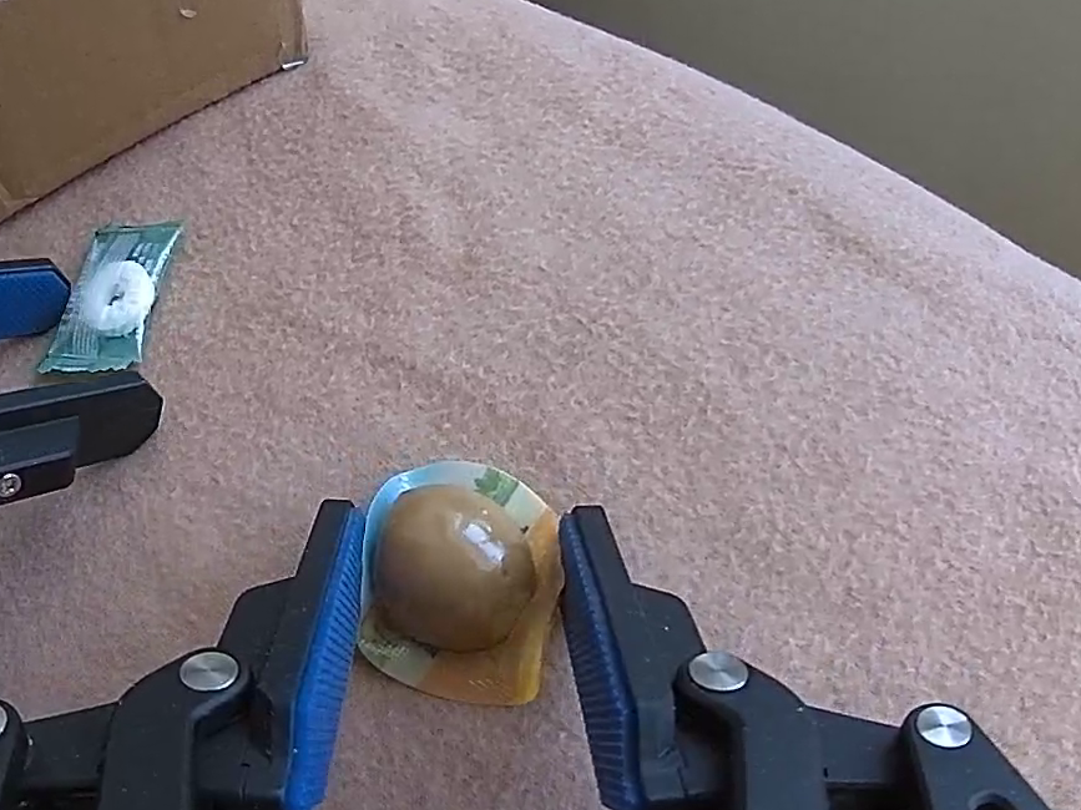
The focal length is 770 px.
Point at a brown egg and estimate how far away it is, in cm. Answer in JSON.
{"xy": [450, 571], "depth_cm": 11.5}
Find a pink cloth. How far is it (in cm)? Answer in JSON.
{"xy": [908, 470], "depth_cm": 13.0}
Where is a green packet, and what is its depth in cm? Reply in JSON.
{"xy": [111, 302], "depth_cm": 16.2}
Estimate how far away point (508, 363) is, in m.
0.15
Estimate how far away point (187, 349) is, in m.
0.16
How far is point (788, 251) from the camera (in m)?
0.17
